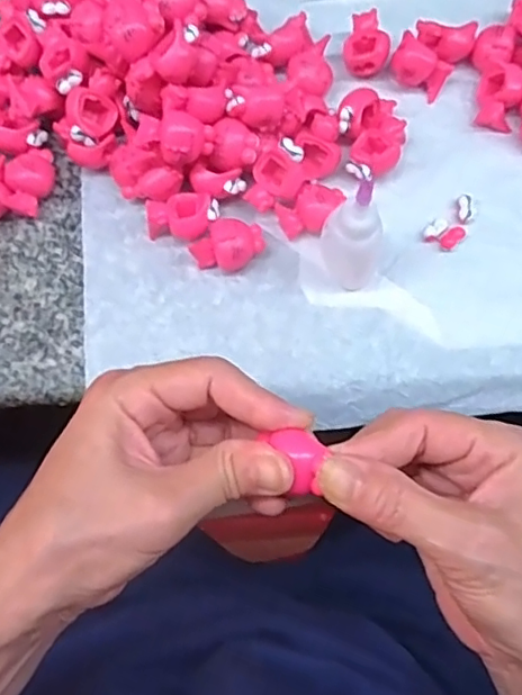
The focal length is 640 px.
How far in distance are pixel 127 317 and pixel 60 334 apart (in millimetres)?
36

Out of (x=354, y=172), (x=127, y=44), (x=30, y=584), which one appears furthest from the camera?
(x=354, y=172)

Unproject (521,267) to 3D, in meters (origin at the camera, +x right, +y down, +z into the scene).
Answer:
(0.134, -0.041, 0.330)

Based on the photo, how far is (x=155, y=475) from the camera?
223 mm

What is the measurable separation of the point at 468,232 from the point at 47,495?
0.791 feet

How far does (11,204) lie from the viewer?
1.091ft

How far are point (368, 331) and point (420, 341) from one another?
26mm

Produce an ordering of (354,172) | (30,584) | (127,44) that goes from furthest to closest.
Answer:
(354,172), (127,44), (30,584)

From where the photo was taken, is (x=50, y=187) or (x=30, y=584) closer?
(x=30, y=584)

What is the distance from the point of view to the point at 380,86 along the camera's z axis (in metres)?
0.358

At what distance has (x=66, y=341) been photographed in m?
0.331

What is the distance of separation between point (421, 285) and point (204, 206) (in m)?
0.118

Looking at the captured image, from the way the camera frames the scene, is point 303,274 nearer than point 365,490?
No

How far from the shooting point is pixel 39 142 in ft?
1.122

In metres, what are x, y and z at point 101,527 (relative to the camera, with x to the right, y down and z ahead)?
(-0.052, 0.059, 0.211)

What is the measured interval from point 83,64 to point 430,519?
273 mm

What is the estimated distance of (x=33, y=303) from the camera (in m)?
0.335

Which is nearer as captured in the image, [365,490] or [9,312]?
[365,490]

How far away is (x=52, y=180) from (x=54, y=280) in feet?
0.175

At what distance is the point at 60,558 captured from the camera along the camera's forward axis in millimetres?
211

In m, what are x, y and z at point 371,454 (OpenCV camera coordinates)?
(0.040, 0.039, 0.236)

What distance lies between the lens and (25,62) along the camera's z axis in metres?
0.337

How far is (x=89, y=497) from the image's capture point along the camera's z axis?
0.214 metres
